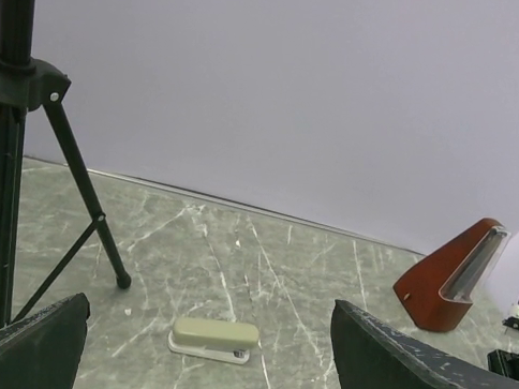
| measured depth of the stapler at (218, 340) (cm) | 49.7 |
| the stapler at (218, 340) overall length (cm) | 10.3 |
